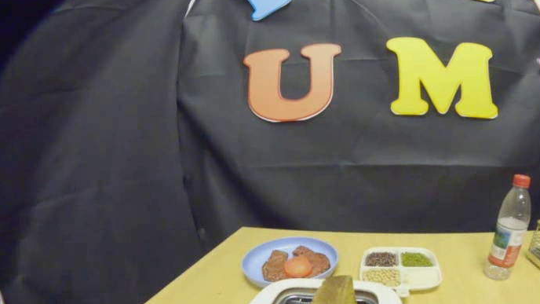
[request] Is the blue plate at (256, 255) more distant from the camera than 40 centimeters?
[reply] Yep
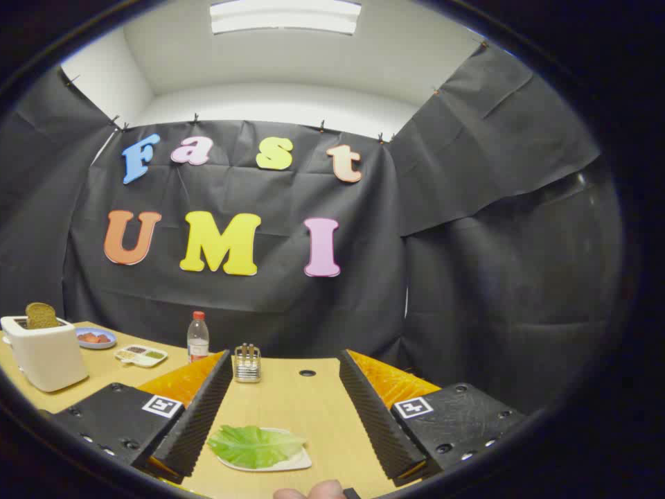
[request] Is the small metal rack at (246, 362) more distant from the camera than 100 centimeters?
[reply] Nope
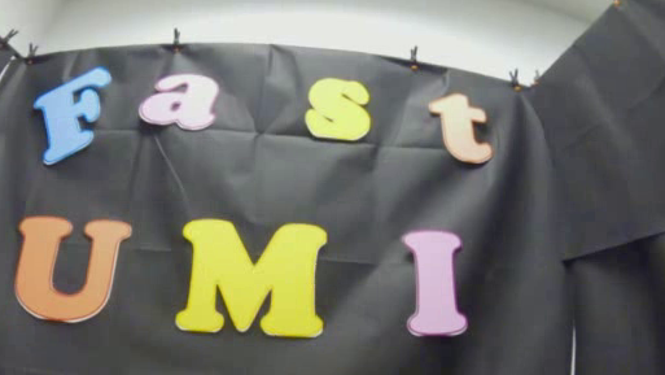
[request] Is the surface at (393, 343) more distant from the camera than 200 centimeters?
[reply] Nope
